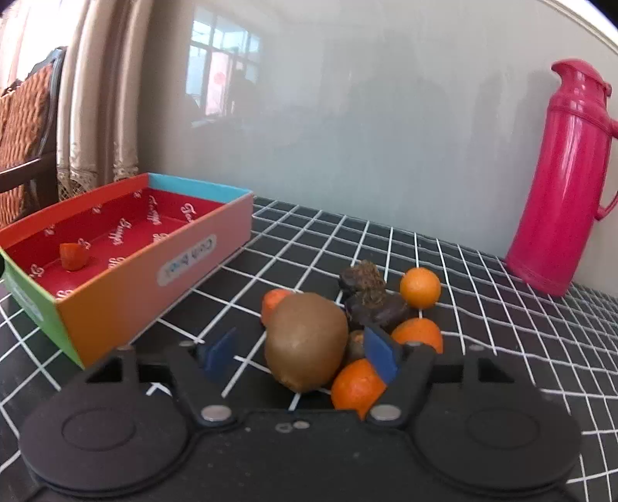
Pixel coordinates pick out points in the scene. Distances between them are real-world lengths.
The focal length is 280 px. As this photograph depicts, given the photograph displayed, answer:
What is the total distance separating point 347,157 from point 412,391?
0.458 metres

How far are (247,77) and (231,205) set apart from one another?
349mm

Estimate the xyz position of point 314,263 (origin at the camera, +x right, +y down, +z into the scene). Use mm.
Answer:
(13, 1, 312)

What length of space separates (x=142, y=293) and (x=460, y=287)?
33.0cm

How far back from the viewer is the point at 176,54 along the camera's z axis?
0.460 meters

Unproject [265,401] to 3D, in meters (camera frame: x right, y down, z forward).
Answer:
(-0.022, 0.082, 0.154)

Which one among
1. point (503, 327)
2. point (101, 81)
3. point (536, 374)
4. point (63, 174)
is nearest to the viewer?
point (536, 374)

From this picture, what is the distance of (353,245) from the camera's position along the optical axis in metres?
0.371

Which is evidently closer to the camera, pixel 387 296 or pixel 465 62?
pixel 387 296

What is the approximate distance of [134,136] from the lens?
50.7 centimetres

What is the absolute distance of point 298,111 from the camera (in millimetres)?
456

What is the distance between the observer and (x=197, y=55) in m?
0.453

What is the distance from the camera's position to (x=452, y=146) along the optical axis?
403 mm

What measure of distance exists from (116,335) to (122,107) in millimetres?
548

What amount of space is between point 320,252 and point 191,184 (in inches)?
7.19

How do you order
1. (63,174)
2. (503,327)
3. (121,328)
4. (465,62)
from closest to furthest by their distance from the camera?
(121,328) → (503,327) → (465,62) → (63,174)

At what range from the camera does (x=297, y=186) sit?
0.513 metres

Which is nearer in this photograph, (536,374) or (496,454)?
(496,454)

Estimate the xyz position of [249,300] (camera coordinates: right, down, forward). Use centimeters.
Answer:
(-4.5, 3.2, 23.8)

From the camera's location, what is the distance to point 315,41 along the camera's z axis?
1.287 feet

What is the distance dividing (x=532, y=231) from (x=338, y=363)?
0.399 m

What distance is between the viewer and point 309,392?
0.166m

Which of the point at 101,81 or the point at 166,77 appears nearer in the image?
the point at 101,81
